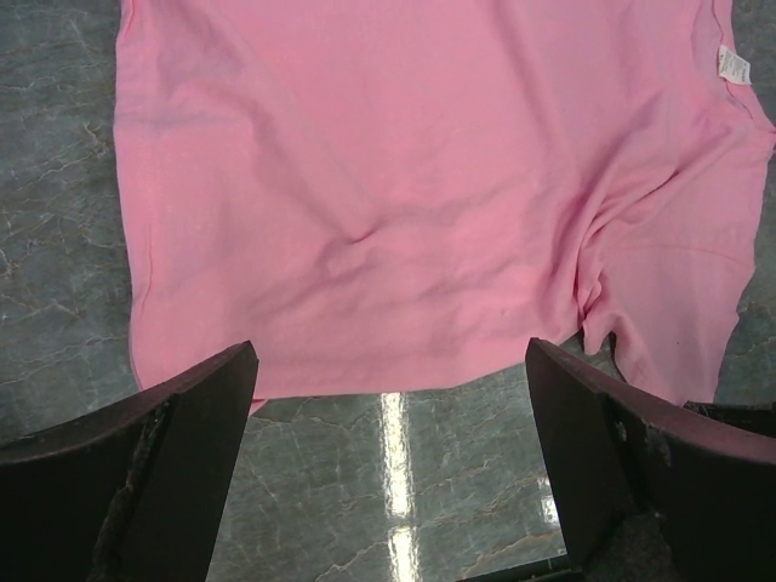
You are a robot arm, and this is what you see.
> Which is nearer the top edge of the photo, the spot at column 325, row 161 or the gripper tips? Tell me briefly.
The spot at column 325, row 161 is closer to the top edge than the gripper tips.
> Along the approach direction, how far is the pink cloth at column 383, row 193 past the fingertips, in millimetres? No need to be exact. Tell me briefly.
About 194mm, forward only.
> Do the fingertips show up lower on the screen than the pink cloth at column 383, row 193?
Yes.
